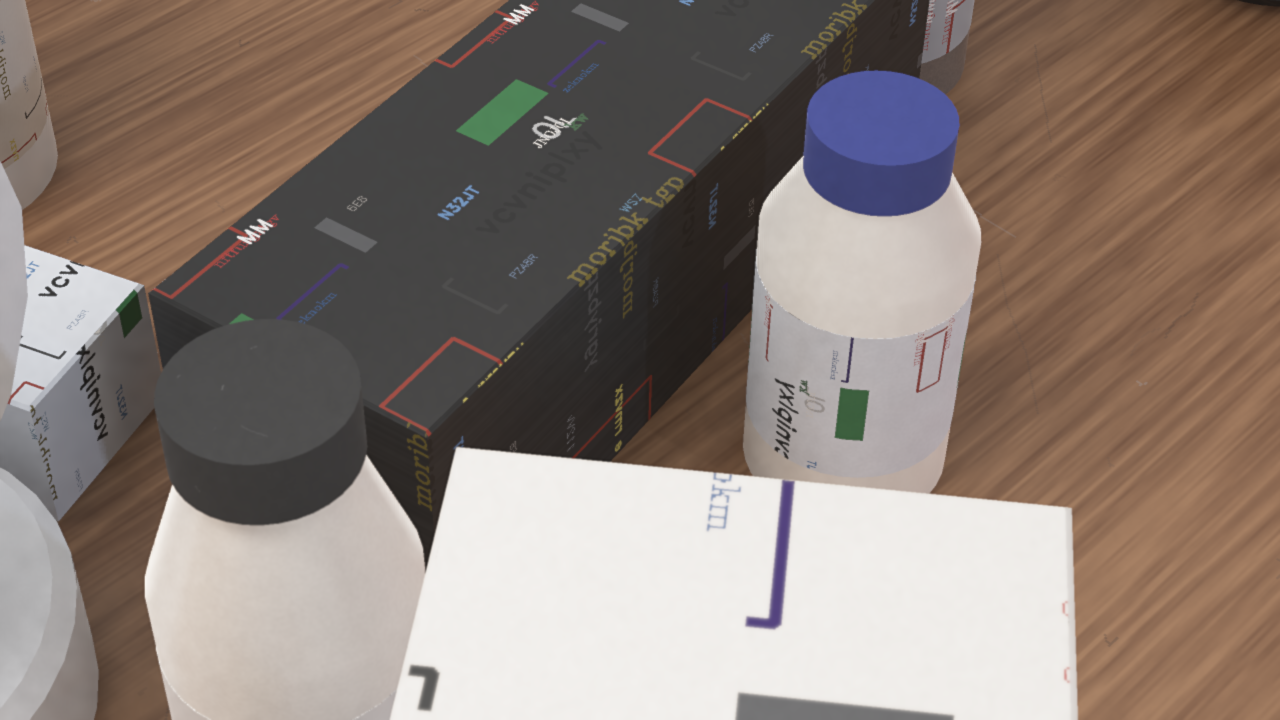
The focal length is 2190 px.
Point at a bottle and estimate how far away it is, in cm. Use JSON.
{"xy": [862, 292], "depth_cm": 43.7}
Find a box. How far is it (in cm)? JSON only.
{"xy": [541, 222], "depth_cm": 45.7}
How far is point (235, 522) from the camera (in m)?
0.319
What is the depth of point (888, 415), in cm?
46.0
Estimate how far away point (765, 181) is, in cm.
50.5
